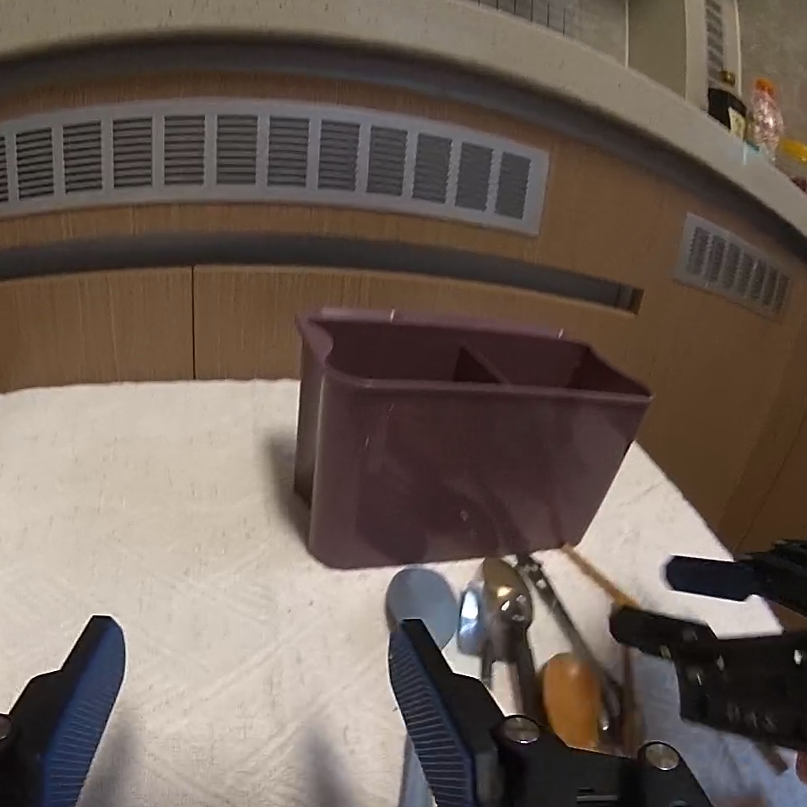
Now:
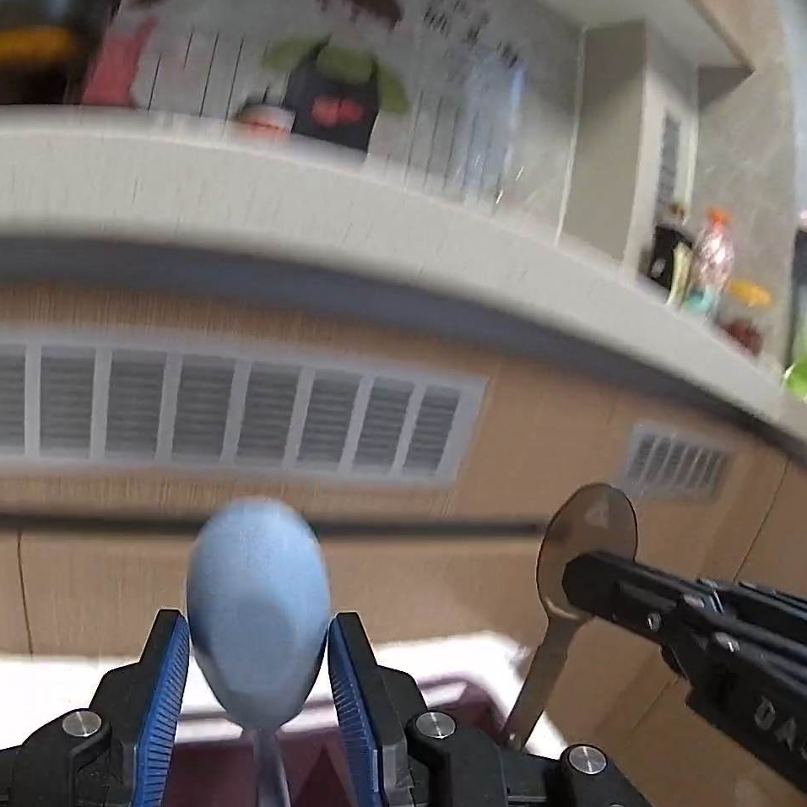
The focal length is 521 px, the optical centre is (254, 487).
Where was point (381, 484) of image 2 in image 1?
[480, 220]
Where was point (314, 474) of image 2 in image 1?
[427, 206]
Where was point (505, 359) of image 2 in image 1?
[561, 137]
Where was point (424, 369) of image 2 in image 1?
[498, 138]
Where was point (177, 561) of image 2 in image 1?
[324, 277]
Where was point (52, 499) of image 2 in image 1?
[223, 226]
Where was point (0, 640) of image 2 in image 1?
[166, 366]
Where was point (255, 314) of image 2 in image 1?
[369, 90]
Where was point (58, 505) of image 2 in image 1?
[227, 231]
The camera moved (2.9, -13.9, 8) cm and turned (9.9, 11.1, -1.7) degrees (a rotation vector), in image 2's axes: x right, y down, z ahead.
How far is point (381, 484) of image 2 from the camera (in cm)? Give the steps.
In image 1: (480, 220)
Lens distortion: too large to triangulate
Estimated depth ~ 33.4 cm
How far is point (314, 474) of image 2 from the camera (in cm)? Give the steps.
In image 1: (427, 206)
Lens distortion: too large to triangulate
Estimated depth ~ 31.9 cm
